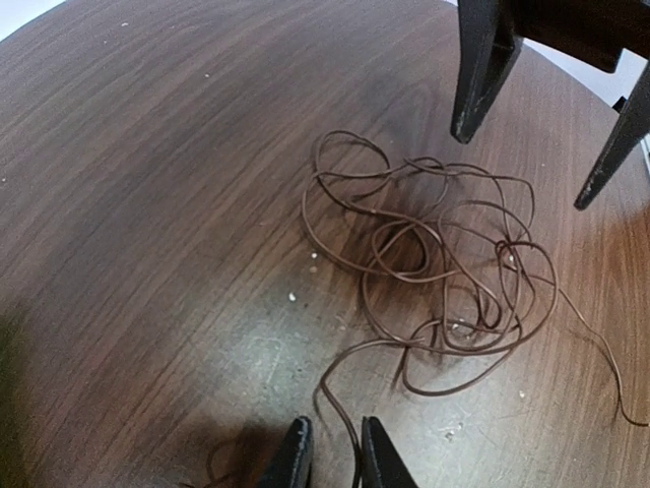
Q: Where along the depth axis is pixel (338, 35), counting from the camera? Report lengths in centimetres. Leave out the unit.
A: 24.8
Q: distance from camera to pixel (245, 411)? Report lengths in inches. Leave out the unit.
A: 4.6
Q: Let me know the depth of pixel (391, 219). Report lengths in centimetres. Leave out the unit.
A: 16.9
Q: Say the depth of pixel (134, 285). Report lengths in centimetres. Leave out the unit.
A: 13.0
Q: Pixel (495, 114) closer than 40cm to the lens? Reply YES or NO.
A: YES
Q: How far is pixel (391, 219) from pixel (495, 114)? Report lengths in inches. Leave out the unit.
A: 6.0
